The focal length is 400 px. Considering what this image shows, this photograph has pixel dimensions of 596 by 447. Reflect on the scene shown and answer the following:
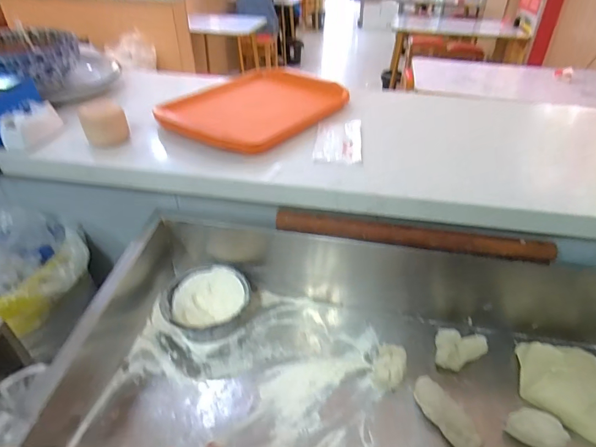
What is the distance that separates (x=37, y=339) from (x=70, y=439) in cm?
28.6

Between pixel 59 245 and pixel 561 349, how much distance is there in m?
0.999

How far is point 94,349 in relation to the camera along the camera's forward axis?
26.29 inches

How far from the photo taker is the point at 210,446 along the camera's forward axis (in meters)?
0.504

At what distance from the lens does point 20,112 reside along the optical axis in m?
0.834

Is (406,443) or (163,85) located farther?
(163,85)

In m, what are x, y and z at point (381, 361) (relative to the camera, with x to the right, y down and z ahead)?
(0.152, 0.250, 0.719)

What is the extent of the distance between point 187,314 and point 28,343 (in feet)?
1.009

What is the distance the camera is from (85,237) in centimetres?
92.3

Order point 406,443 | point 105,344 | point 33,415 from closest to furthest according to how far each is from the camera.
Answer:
point 33,415, point 406,443, point 105,344

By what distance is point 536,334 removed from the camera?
82.9 cm

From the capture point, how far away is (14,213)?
79.7cm

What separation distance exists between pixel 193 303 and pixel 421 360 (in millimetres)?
463

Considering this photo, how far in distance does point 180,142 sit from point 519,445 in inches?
32.15

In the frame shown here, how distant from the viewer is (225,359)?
75.9 cm

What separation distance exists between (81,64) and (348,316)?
0.909 meters

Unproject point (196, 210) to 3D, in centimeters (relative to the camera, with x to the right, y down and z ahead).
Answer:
(-20.6, -2.6, 83.6)

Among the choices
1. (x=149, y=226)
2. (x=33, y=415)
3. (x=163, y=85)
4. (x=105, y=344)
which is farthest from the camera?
(x=163, y=85)

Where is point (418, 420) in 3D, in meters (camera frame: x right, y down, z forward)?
(0.202, 0.329, 0.663)

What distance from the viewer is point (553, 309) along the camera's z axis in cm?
79.9

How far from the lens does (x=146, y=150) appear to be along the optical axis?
0.854 meters

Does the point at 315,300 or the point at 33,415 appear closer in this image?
the point at 33,415

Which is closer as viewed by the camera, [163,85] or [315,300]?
[315,300]
